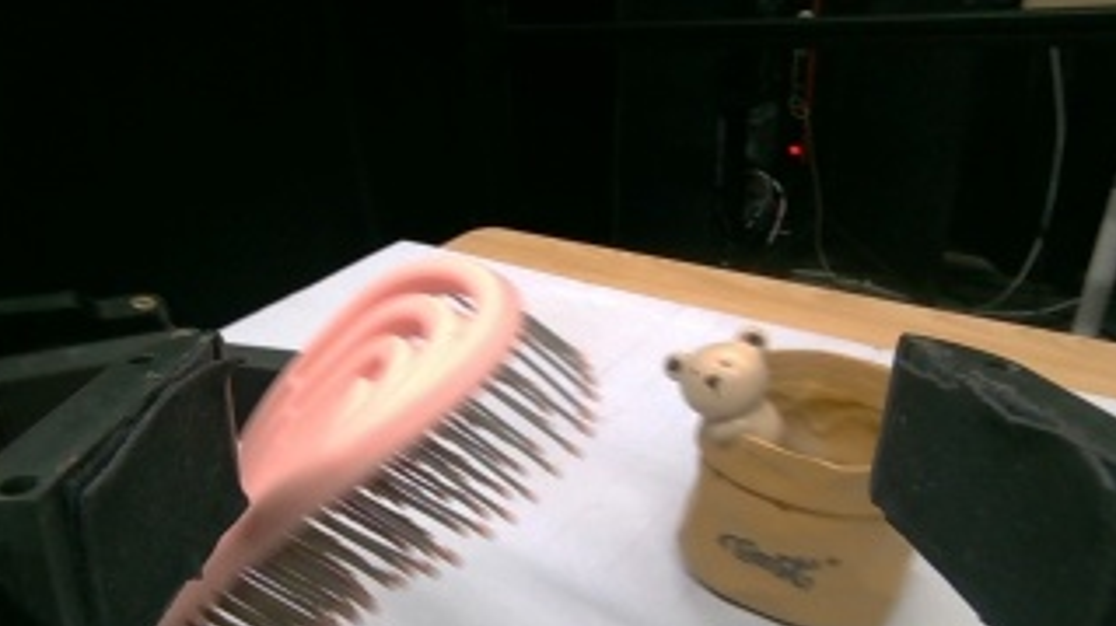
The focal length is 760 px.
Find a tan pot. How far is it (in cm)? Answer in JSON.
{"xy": [795, 550], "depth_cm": 24.6}
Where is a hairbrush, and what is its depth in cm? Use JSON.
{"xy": [407, 424], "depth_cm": 11.6}
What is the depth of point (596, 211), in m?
1.531
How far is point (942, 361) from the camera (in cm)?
8.7
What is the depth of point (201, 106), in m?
1.194
